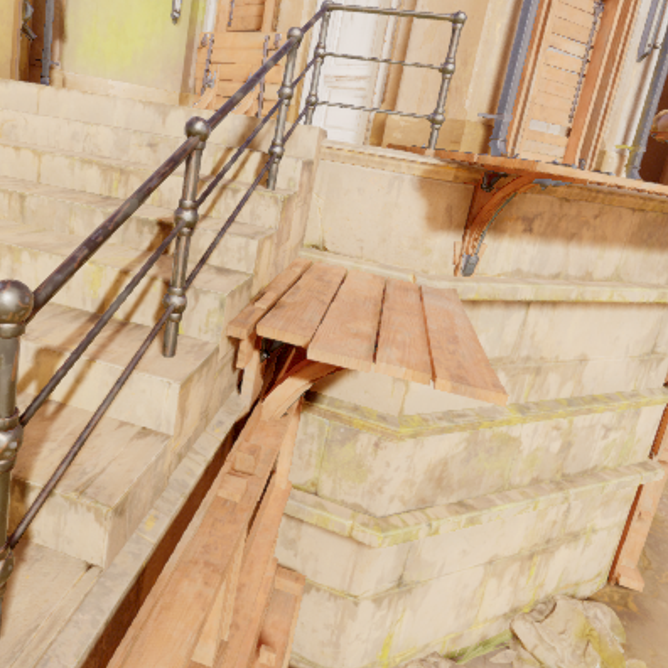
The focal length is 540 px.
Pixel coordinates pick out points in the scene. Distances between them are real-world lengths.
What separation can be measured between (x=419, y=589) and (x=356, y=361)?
4.02m

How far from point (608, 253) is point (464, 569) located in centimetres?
343

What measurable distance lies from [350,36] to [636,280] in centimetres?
495

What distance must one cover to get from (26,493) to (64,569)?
266mm

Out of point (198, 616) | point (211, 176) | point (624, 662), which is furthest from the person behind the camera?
point (624, 662)

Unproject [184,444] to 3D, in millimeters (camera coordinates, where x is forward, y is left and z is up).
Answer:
(2409, 670, -472)

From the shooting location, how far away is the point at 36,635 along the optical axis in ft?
4.99

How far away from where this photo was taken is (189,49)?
9.02 meters

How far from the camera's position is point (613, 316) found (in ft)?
19.7

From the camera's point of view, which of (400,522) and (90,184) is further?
(400,522)

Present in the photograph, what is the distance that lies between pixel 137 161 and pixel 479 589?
5512 mm

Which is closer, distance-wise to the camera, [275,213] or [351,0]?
[275,213]

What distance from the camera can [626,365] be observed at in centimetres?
648

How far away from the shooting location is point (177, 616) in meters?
1.81

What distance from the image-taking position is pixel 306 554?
531cm

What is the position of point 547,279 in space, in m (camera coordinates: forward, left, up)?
(5.22, -1.91, 0.55)

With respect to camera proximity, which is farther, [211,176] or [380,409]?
[380,409]

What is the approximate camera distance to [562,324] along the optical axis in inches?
220

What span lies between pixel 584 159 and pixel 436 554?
224 inches

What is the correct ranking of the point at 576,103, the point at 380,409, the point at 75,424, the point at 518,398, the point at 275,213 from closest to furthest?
the point at 75,424
the point at 275,213
the point at 380,409
the point at 518,398
the point at 576,103

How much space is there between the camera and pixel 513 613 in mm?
6920

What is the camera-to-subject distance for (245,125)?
13.1ft

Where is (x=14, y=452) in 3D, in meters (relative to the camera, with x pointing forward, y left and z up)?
(1.27, 0.77, -0.28)
